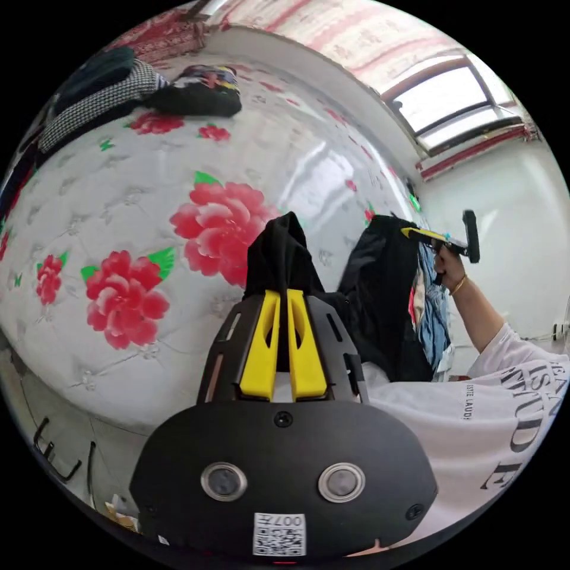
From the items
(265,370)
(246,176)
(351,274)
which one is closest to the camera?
(265,370)

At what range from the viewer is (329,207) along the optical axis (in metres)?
0.37

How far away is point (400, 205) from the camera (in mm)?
810

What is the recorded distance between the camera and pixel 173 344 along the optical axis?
16.3 cm

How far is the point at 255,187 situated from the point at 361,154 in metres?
0.84

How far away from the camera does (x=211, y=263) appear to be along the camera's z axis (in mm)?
205

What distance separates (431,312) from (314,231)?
63.6 cm

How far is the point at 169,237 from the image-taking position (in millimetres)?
180

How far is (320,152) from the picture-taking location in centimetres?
42.7

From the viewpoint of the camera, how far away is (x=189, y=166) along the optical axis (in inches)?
8.12

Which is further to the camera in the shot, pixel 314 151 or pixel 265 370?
pixel 314 151

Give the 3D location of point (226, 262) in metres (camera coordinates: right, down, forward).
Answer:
(-0.081, -0.036, 0.216)

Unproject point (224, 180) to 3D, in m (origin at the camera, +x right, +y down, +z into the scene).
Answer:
(-0.104, -0.184, 0.236)

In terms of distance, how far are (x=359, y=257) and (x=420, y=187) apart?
188.0 centimetres

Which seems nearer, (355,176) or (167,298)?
(167,298)

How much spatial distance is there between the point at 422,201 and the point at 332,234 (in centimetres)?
179.9

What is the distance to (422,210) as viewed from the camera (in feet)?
4.15

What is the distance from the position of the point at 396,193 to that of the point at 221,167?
1114 mm

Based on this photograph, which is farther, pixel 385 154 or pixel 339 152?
pixel 385 154

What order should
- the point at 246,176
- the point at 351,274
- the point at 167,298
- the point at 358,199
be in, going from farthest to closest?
the point at 358,199
the point at 351,274
the point at 246,176
the point at 167,298

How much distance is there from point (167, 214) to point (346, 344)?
256 mm

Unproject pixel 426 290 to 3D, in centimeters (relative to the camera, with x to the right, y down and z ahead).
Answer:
(59.4, 0.7, 56.1)

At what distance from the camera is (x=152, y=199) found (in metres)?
0.17
